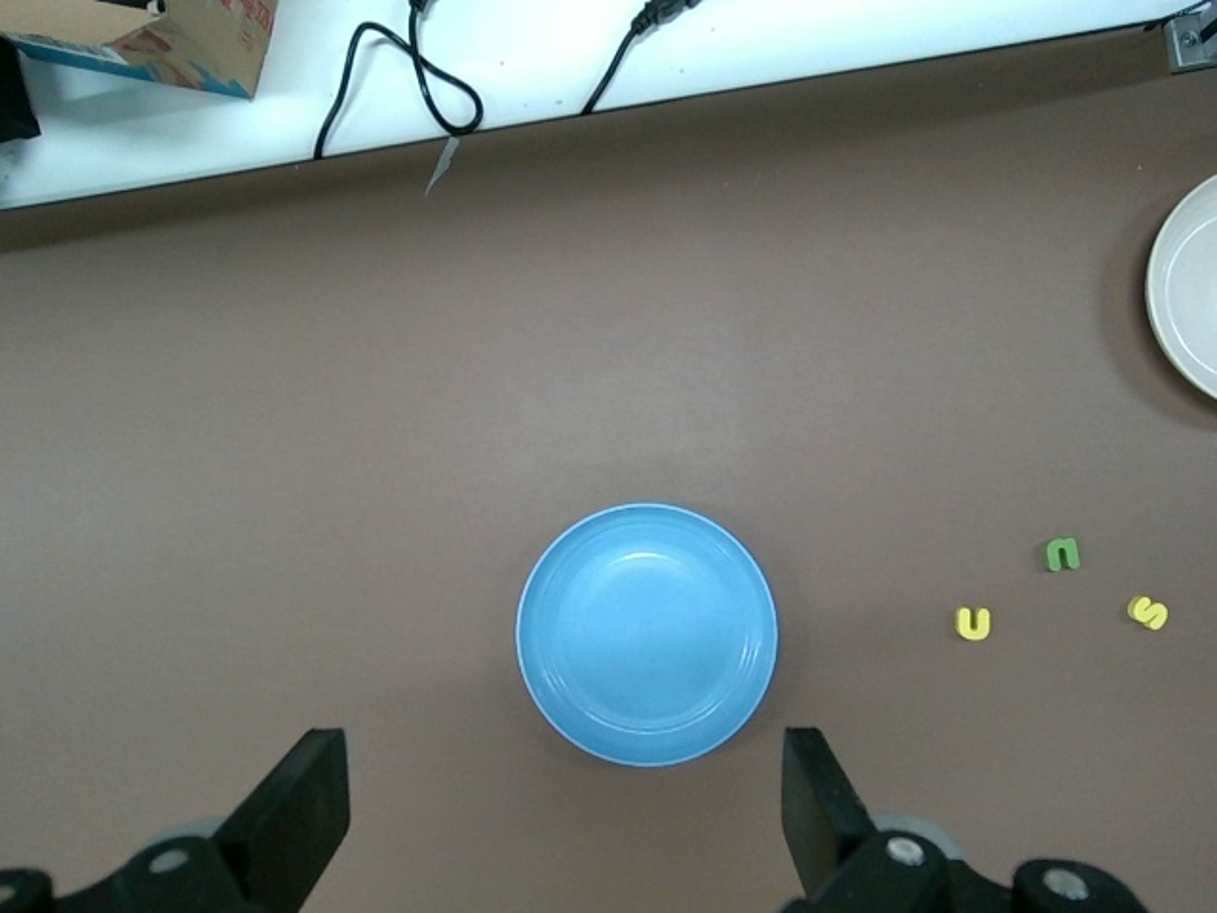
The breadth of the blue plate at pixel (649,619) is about 197 millimetres.
